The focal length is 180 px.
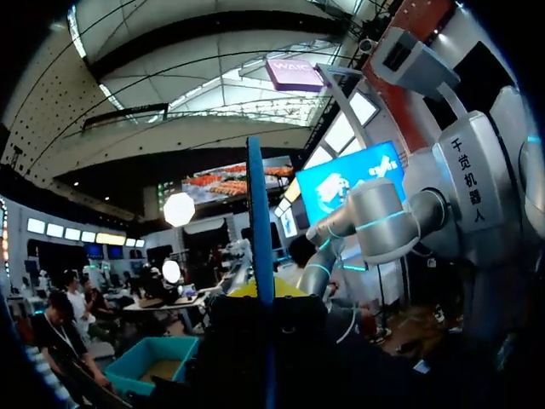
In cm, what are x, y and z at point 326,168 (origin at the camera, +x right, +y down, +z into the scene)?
(51.9, -37.6, 160.4)

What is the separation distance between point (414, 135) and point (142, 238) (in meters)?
7.90

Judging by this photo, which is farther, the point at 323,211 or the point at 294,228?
the point at 294,228

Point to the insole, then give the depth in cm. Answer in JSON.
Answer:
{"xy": [260, 230], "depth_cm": 8.2}

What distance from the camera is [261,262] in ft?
0.26

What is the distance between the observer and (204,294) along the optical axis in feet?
6.74

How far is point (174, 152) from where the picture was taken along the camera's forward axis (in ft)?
17.32

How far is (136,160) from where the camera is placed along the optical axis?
4789mm

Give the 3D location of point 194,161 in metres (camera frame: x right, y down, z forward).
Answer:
(-2.616, -1.608, 5.633)

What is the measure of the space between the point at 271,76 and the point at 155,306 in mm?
3064

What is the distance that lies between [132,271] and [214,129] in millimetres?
5537

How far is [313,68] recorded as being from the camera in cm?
186.5

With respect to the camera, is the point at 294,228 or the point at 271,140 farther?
the point at 294,228

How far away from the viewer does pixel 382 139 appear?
2.22 meters

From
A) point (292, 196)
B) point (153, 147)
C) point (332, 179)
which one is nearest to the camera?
point (332, 179)

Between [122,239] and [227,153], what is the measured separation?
205.02 inches

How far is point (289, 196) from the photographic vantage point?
6.63 metres

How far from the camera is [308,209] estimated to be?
1.66 m
